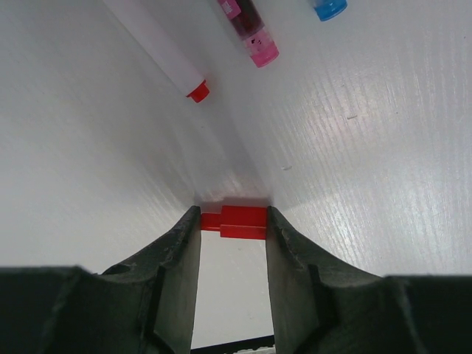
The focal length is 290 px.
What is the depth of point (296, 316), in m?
0.079
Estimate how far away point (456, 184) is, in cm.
13.3
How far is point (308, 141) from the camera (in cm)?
12.5
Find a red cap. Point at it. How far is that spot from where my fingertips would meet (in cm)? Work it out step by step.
Where the fingertips would meet: at (234, 209), depth ≈ 14.9 cm
Red cap: at (237, 221), depth ≈ 14.3 cm
Ahead = object depth − fingertip depth = 14.3 − 14.9 = -0.6 cm
Right of the fingertips ≈ 0.1 cm
Down from the fingertips ≈ 0.5 cm
Straight-line distance = √(ahead² + right² + down²) = √((-0.6)² + 0.1² + 0.5²) = 0.8 cm
